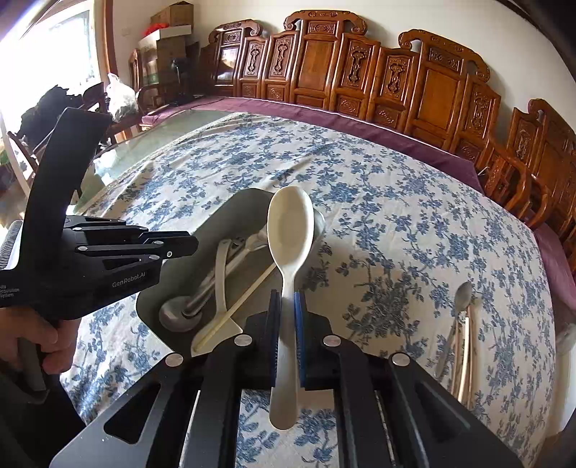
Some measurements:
I'd like the distance from the camera to the surface at (167, 122). [centimetres]
67.2 centimetres
I'd like the distance from the camera to the surface at (175, 329). [centimetres]
18.7 centimetres
I'd like the distance from the camera to the surface at (350, 180). [centimetres]
39.6 centimetres
I'd like the distance from the camera to the surface at (154, 100). [centimetres]
117.9 centimetres
I'd like the distance from the camera to the surface at (196, 73). [centimetres]
132.4 centimetres
I'd like the distance from the camera to the surface at (189, 184). [centimetres]
37.9 centimetres
Camera-to-surface at (254, 164) range? [centimetres]
42.5 centimetres
Checking: how far is the surface at (254, 164) from the surface at (154, 100)? [centimetres]
149.3 centimetres
